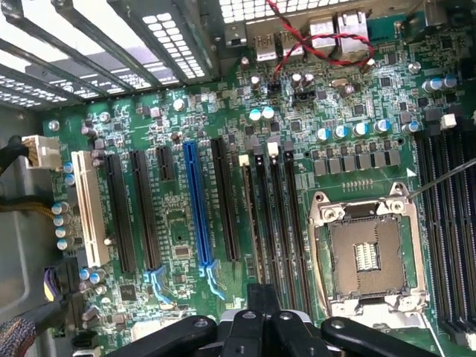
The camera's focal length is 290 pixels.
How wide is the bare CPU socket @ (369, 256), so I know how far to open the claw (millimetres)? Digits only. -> 49
